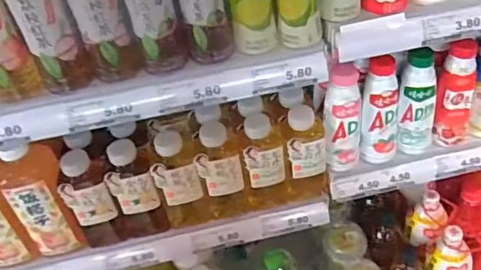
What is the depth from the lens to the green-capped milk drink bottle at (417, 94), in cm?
78.7
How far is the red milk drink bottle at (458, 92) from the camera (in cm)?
78.9
